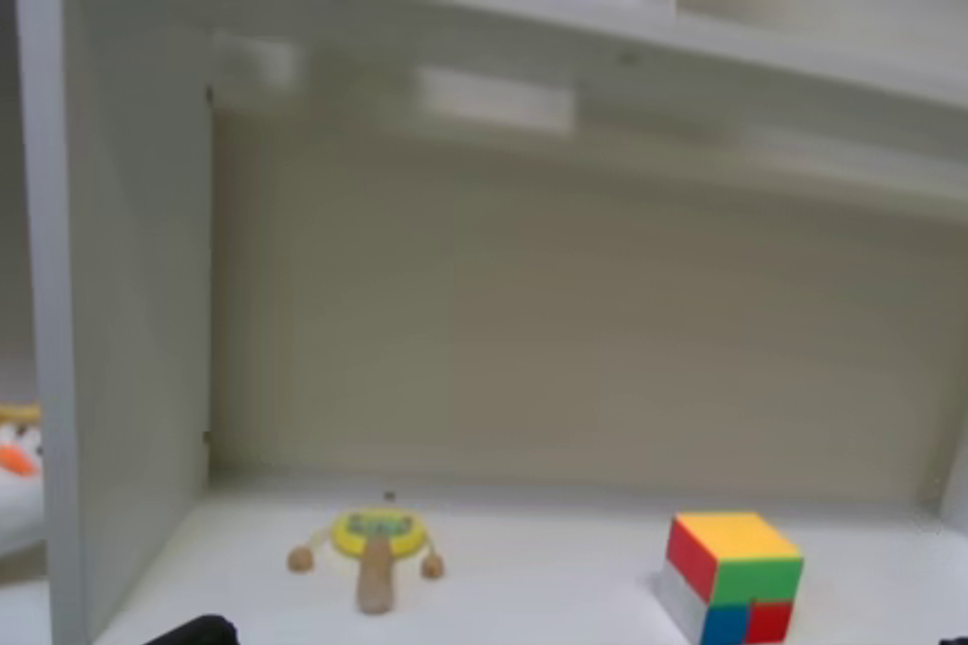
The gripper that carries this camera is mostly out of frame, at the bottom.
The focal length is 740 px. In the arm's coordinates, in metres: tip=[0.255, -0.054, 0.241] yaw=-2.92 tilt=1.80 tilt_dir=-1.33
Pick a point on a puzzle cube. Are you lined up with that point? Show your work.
Puzzle cube: at (733, 576)
Going straight down, the gripper lands: below the picture
Gap right in the picture ≈ 0.075 m
Gap up in the picture ≈ 0.230 m
Picture right, in the arm's axes = (cos(yaw), sin(yaw)) = (cos(-2.92), sin(-2.92)) = (-0.976, -0.220)
Picture up, in the arm's axes = (-sin(yaw), cos(yaw)) = (0.220, -0.976)
Move = gap right · picture right + gap up · picture up = 0.075 · (-0.976, -0.220) + 0.230 · (0.220, -0.976) = (-0.023, -0.241) m
Goal = tip + move = (0.255, -0.054) + (-0.023, -0.241) = (0.232, -0.295) m
Length of the move = √((-0.023)² + (-0.241)²) = 0.242 m
Lined up (within 0.02 m)? 0.242 ≥ 0.02, so no
